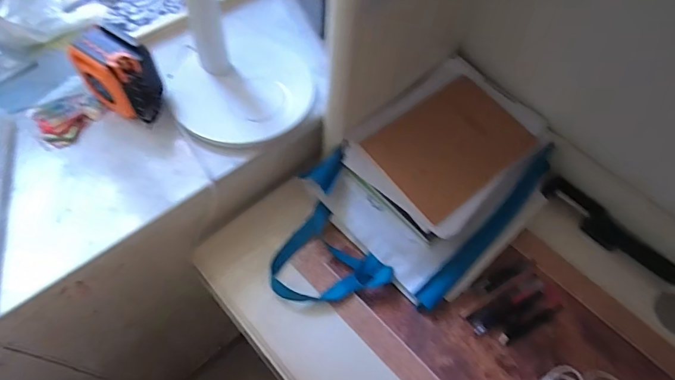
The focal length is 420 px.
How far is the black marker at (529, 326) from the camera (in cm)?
64.6
